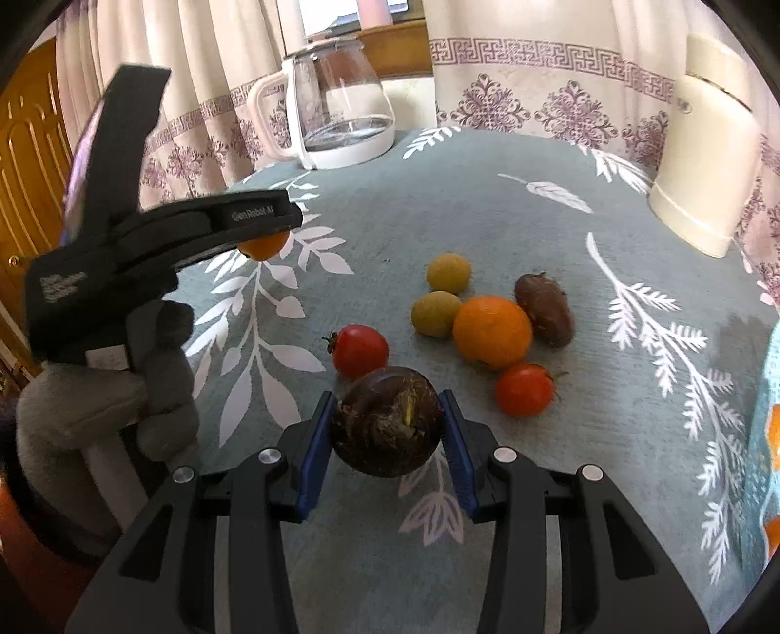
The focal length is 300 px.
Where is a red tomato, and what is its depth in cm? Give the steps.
Location: (360, 351)
Opposite edges: (332, 361), (383, 337)
Span in pixels = √((383 - 332)² + (361 - 337)²) = 56 px
Real span ≈ 2.8 cm
Distance = focal length × real span / span in pixels = 300 × 2.8 / 56 = 15.0 cm
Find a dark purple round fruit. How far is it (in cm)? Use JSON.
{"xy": [388, 429], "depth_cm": 9.3}
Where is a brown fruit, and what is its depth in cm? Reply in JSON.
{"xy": [544, 310], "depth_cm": 13.2}
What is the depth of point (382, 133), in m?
0.361
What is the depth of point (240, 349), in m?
0.184
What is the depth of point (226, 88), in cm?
48.1
